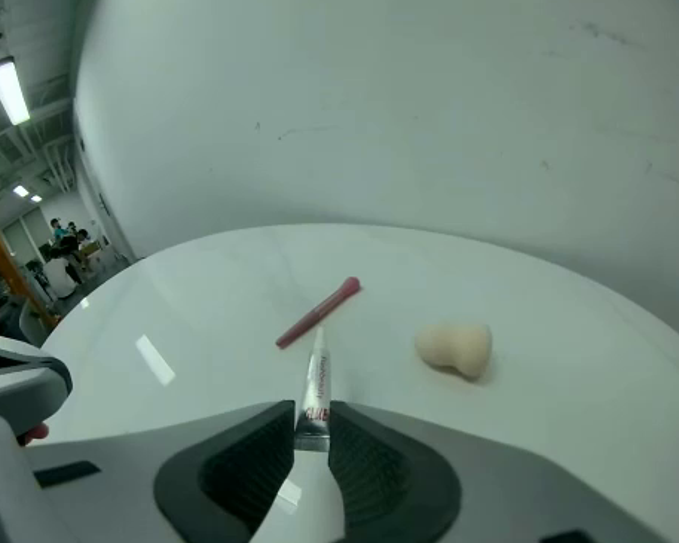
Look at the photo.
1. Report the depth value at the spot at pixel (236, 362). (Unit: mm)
The depth is 187mm.
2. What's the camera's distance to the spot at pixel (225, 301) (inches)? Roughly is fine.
Around 11in.
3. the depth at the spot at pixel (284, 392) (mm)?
I'd estimate 160mm.
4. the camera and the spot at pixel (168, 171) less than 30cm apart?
nope
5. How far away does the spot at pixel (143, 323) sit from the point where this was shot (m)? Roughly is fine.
The spot at pixel (143, 323) sits about 0.25m away.
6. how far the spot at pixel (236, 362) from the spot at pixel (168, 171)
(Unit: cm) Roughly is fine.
Best guess: 94cm.
